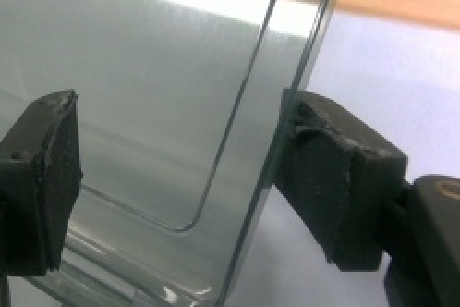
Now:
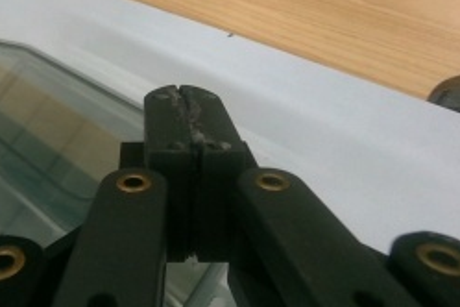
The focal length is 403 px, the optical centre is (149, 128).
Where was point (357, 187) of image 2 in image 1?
hidden
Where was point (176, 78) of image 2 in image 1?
[42, 72]
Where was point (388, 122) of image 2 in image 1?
[441, 98]
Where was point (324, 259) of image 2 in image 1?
on the gripper
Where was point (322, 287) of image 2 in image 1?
on the gripper
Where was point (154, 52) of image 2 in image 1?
[6, 33]
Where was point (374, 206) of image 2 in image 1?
hidden
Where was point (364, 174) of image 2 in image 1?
hidden
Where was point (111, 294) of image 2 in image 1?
on the gripper
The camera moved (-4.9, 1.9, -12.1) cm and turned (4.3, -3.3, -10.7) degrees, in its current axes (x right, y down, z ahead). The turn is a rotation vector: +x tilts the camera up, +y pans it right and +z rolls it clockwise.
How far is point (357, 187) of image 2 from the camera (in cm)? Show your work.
In image 1: hidden, so can't triangulate
Depth by eye ≈ 21.9 cm
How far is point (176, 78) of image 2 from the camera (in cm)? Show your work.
In image 1: (42, 72)
Lens distortion: small
Without the rotation = (42, 72) rotated by (-4.3, 3.3, 10.7) degrees = (76, 87)
Shift in x = 76 − 176 = -100 px
Pixels from centre = 76 − 149 = -73 px
Depth = (focal length × move right − pixels from centre × move ahead) ÷ shift = (403 × (-4.9) − (-73) × (-12.1)) ÷ (-100) = (-1974.7 − 883.3) ÷ (-100) = -2858 ÷ (-100) = 28.6 cm
